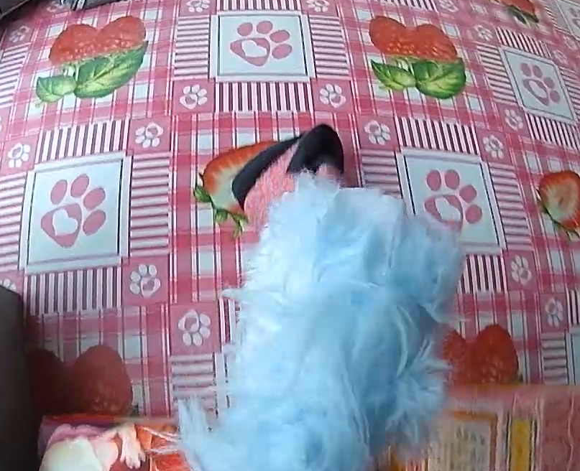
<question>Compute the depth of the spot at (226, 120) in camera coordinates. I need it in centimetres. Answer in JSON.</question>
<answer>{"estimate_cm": 28.3}</answer>
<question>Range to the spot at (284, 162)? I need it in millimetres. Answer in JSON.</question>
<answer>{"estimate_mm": 232}</answer>
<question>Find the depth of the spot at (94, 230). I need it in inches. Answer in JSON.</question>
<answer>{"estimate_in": 9.8}</answer>
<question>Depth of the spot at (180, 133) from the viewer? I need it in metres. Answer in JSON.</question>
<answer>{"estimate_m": 0.276}</answer>
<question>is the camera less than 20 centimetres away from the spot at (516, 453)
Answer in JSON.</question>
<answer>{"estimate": true}</answer>
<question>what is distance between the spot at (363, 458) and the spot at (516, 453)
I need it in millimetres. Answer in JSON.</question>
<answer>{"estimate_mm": 64}</answer>
